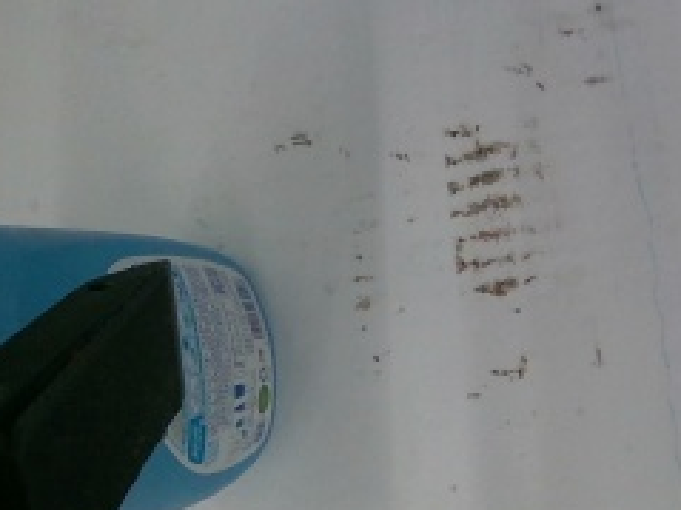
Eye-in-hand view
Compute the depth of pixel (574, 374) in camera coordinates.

Approximately 23.5 centimeters.

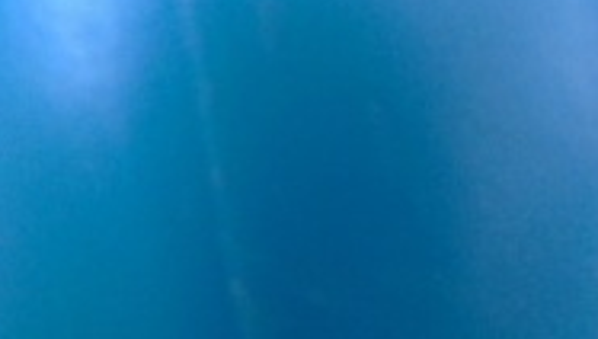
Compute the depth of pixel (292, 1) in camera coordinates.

Approximately 4.6 centimeters.

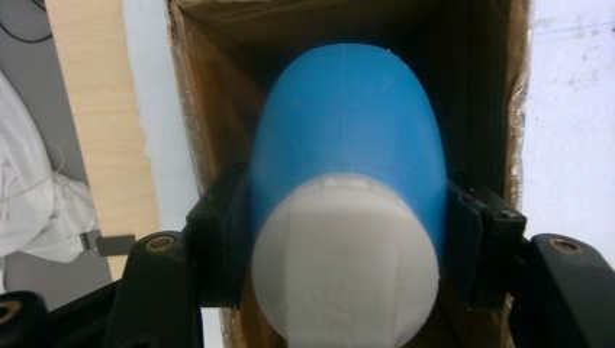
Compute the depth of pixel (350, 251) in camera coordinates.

Approximately 5.8 centimeters.

